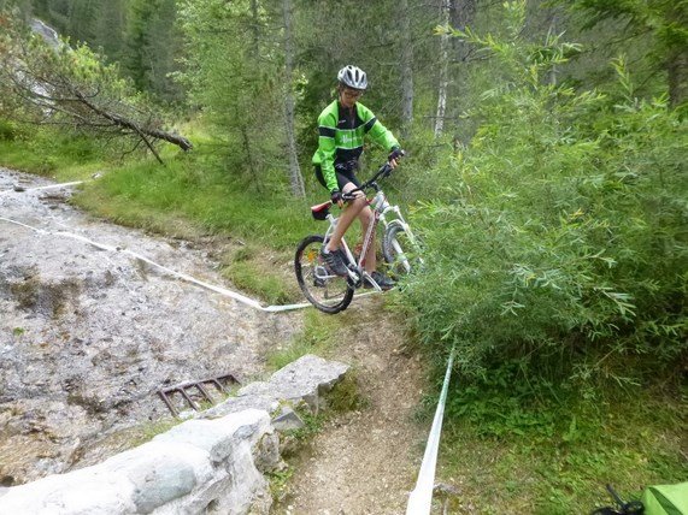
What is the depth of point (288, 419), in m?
4.016
